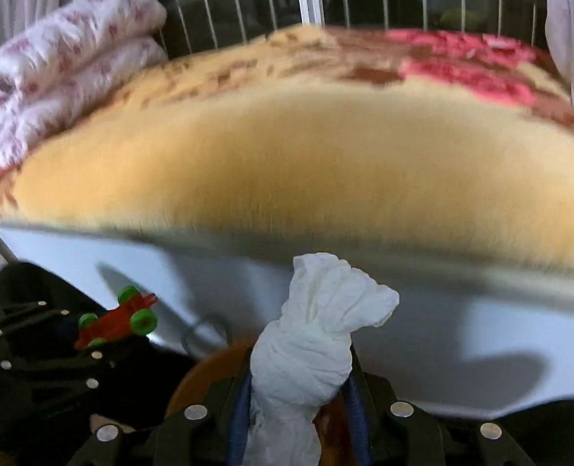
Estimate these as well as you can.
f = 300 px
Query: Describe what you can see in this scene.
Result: A soft yellow covering with red patterned areas fills the upper part of the view, with pale floral fabric at the upper left and upright bars behind. In front, a crumpled white tissue stands out among black mechanical parts with metal screws. A small red and green object is off to the left.
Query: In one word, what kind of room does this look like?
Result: Bedroom
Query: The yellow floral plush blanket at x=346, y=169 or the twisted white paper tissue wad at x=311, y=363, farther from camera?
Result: yellow floral plush blanket
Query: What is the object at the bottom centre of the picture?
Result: It is a crumpled, twisted piece of white tissue.
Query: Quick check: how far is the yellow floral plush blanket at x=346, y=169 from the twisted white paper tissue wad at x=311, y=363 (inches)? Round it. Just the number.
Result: 4
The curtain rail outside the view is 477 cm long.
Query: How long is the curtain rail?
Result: The curtain rail is 477 cm long.
